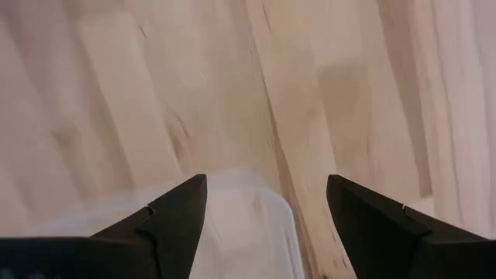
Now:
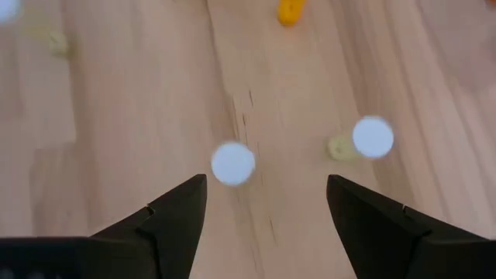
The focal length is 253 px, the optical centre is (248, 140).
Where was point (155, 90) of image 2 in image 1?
out of view
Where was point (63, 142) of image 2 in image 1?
out of view
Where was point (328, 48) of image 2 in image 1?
out of view
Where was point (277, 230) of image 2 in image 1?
[272, 14]
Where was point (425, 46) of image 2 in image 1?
out of view
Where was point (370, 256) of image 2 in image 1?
on the gripper
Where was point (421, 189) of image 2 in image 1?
out of view
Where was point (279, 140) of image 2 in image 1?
out of view
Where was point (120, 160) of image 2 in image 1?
out of view
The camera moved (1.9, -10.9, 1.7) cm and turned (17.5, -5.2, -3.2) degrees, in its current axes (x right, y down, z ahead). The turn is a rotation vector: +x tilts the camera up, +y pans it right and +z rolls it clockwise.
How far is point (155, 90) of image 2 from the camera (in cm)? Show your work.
Match in image 1: out of view, so can't triangulate
Depth by eye ≈ 22.5 cm
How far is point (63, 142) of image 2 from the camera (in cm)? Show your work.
Match in image 1: out of view, so can't triangulate
Depth by eye ≈ 21.8 cm
